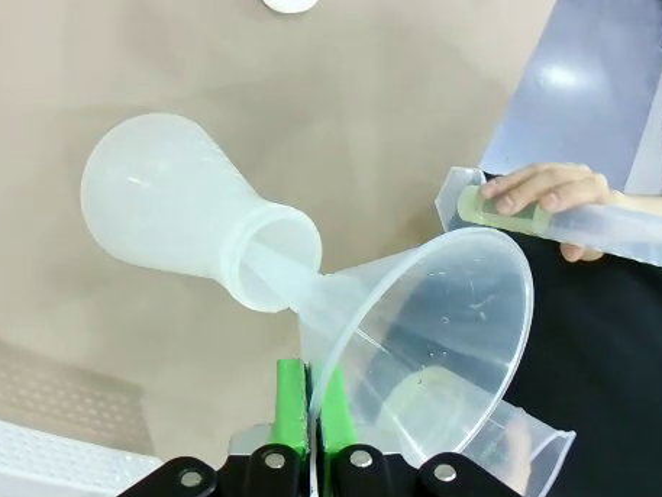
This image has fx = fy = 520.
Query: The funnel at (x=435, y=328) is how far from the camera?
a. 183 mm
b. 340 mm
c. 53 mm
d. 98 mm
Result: a. 183 mm
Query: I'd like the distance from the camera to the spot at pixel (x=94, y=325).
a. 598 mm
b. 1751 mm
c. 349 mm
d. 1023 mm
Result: c. 349 mm
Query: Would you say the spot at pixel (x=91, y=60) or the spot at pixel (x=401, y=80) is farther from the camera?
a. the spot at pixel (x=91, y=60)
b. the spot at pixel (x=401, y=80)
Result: b. the spot at pixel (x=401, y=80)
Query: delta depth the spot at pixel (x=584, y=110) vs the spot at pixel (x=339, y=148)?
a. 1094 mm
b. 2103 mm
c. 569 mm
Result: b. 2103 mm
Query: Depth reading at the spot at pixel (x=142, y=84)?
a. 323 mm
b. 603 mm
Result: a. 323 mm
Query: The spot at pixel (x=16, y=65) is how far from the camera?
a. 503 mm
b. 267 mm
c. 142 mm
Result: b. 267 mm
